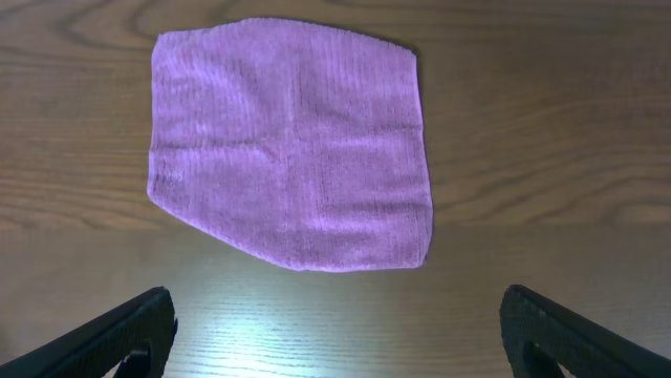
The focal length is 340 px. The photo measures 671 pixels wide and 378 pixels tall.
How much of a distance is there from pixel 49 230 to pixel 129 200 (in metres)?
0.110

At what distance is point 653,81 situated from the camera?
0.333 meters

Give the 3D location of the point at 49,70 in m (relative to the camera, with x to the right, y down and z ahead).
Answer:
(-0.350, -0.144, 0.417)

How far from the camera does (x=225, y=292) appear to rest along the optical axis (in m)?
0.373

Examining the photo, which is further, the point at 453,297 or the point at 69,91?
the point at 69,91

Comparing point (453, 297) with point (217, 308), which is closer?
point (453, 297)

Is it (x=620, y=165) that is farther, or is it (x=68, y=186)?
(x=68, y=186)

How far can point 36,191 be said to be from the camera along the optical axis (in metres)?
0.410

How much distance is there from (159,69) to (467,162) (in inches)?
14.25

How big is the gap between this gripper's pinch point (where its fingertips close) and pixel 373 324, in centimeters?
28.3

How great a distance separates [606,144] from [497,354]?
0.772 ft

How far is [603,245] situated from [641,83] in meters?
0.165

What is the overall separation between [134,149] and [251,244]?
0.181 metres

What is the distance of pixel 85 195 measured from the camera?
0.401 m

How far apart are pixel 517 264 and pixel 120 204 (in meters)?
0.441

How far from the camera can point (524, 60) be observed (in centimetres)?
34.9

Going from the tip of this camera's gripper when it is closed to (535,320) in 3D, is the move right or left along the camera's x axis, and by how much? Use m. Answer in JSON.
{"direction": "right", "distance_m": 0.047}

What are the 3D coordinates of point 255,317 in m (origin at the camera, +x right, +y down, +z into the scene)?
(-0.084, 0.141, 0.368)

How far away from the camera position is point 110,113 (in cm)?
40.3

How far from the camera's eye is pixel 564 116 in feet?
1.120

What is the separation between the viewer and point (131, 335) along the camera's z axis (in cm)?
7.7

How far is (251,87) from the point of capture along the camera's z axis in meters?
0.379

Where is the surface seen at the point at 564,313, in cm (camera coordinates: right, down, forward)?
(5.2, 2.8, 7.5)

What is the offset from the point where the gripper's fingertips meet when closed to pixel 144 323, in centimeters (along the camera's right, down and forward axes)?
(-4.5, -0.2, -1.3)

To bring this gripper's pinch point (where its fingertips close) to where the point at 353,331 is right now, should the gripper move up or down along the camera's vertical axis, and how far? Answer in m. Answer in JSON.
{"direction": "down", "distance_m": 0.115}
